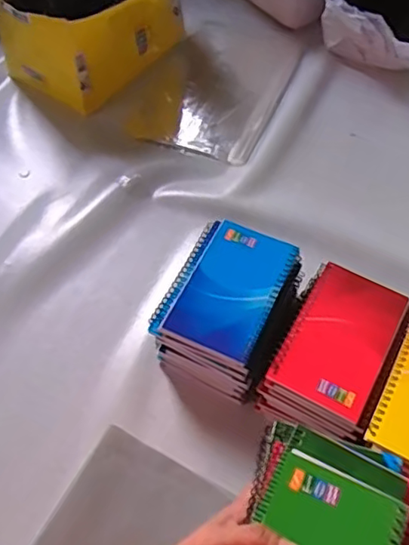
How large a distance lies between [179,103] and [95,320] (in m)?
0.361

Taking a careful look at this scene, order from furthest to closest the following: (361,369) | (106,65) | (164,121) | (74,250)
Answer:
(164,121) → (106,65) → (74,250) → (361,369)

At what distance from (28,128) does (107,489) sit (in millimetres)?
454

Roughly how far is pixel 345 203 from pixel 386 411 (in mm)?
287

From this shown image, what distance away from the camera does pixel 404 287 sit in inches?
23.84

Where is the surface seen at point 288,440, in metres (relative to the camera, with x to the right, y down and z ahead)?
(0.058, 0.113, 0.402)

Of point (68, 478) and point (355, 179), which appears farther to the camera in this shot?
point (355, 179)

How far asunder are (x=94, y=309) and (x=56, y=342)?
4.8cm

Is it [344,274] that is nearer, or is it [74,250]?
[344,274]

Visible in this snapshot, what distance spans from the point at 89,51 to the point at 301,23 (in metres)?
0.336

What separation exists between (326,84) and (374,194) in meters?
0.183

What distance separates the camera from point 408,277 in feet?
2.018

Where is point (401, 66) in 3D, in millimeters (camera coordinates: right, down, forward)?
(265, -275, 735)

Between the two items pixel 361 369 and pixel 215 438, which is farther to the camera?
pixel 215 438

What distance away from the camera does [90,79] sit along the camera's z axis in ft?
2.316

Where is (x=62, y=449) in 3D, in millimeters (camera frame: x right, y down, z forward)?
(-124, 154, 526)

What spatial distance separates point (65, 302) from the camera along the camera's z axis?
1.972 ft

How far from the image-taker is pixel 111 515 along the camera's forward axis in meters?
0.503

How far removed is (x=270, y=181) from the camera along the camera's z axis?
0.674 metres

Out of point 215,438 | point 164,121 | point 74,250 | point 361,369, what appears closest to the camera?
point 361,369

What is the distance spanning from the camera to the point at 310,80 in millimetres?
759

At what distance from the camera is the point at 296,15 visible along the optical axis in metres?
0.803

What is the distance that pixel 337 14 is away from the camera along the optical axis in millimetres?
726
